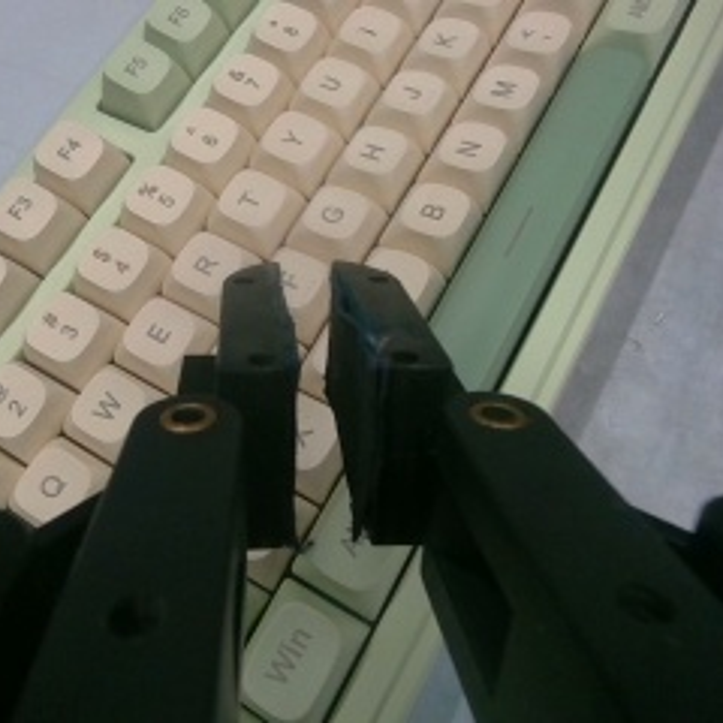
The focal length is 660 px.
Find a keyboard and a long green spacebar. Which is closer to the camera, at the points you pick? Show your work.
Keyboard: at (432, 140), depth ≈ 15.4 cm
Long green spacebar: at (495, 293), depth ≈ 13.3 cm
Comparison: 13.3 < 15.4
Answer: long green spacebar
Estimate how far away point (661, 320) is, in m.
0.15
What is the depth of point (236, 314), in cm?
9.5
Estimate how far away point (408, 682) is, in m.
0.12
